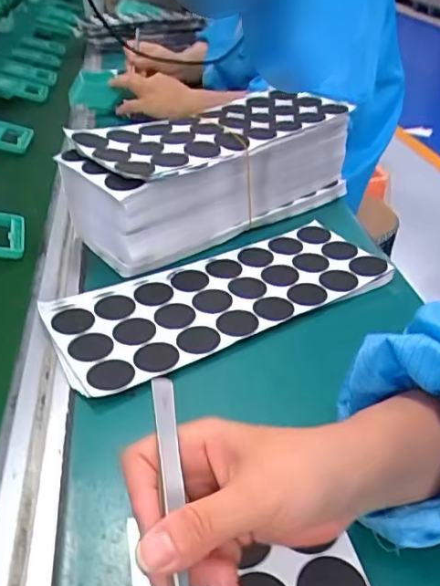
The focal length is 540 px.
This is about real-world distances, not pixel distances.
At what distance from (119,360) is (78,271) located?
0.149m

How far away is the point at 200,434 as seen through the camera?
251mm

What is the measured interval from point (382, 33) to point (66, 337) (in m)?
0.769

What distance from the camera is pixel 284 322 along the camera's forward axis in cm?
44.6

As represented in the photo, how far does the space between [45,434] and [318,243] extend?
32.8cm

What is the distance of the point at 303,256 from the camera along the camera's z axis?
53.6 cm

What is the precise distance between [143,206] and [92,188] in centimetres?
5.1

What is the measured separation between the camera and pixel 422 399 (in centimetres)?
28.8

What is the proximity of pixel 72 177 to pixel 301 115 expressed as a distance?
267 mm

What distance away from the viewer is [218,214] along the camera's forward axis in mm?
543

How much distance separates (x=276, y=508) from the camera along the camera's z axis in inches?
8.55

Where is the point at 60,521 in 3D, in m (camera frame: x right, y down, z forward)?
(-0.091, 0.130, 0.301)

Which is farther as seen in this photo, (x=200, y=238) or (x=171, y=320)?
(x=200, y=238)

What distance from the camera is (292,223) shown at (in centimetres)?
61.8

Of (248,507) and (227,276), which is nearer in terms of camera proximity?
(248,507)

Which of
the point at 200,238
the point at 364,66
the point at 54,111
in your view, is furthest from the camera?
the point at 54,111

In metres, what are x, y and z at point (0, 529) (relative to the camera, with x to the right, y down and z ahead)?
(-0.125, 0.134, 0.300)

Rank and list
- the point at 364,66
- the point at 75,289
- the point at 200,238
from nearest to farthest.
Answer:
the point at 75,289, the point at 200,238, the point at 364,66

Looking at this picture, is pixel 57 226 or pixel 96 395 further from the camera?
pixel 57 226

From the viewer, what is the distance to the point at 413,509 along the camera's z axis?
0.911 ft

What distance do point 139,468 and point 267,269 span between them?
30.4 cm

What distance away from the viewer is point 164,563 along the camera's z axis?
20.7cm

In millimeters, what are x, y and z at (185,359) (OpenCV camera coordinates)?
(-26, 50, 403)
